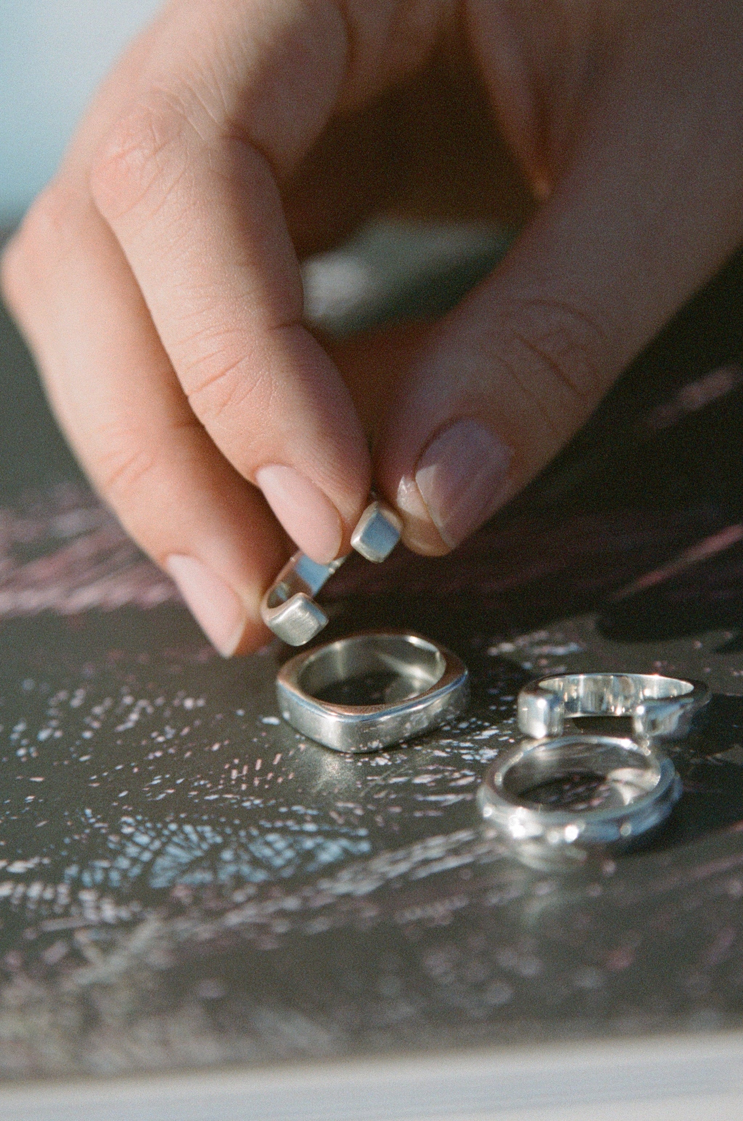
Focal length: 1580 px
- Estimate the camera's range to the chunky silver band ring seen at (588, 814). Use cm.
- 16 centimetres
